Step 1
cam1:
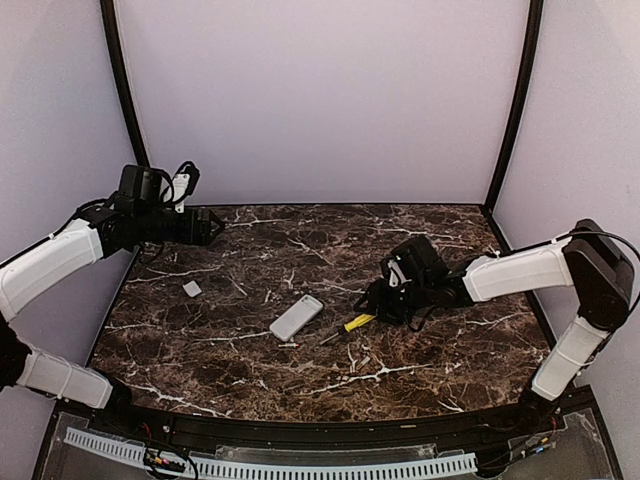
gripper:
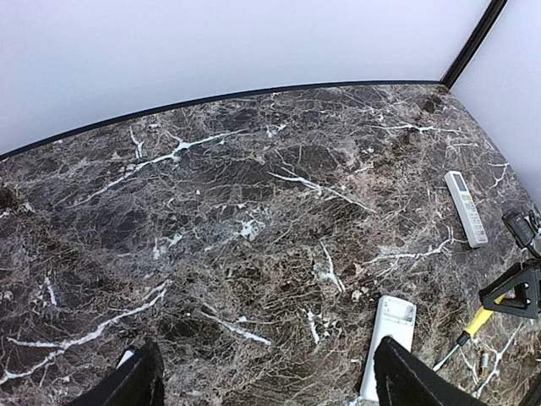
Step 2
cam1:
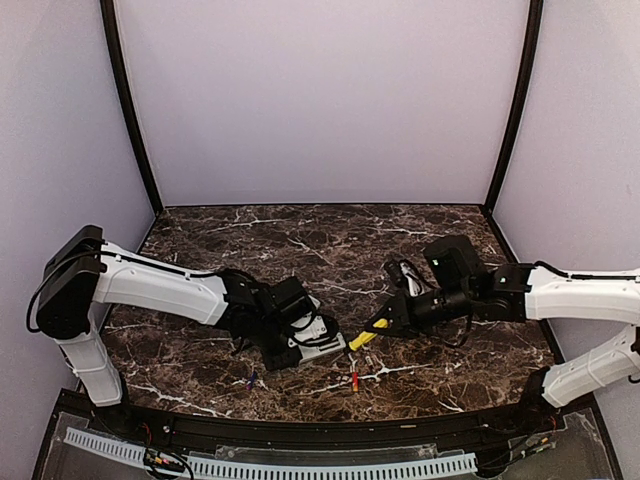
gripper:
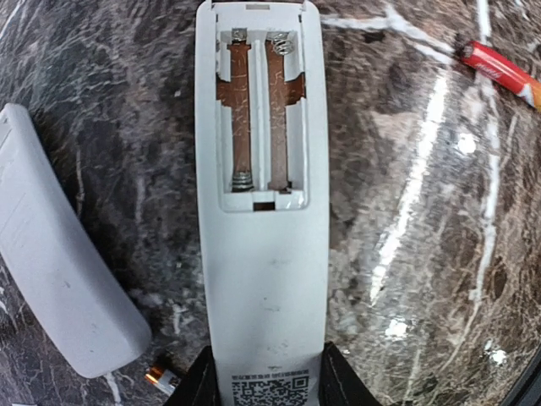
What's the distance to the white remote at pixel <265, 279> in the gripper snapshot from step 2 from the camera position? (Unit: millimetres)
78 millimetres
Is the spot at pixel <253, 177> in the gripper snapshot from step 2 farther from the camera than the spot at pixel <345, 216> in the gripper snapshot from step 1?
No
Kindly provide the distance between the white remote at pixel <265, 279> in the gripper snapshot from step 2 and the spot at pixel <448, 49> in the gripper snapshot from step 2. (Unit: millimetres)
103 millimetres
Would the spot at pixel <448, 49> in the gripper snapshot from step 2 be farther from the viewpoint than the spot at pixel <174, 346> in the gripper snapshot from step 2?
No
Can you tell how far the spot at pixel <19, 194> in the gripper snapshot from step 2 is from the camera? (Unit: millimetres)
93 millimetres
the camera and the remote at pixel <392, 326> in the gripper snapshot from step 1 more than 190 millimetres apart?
Yes
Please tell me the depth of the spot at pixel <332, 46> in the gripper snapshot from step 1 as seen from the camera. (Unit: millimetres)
496 millimetres
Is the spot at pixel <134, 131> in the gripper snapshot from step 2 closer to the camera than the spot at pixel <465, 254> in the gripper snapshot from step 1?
Yes
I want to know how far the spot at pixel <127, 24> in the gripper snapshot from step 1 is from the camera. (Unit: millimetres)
318 millimetres
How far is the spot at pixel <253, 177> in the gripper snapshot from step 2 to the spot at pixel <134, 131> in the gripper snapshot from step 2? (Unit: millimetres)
55 millimetres
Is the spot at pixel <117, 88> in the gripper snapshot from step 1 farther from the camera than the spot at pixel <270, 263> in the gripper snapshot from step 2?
Yes
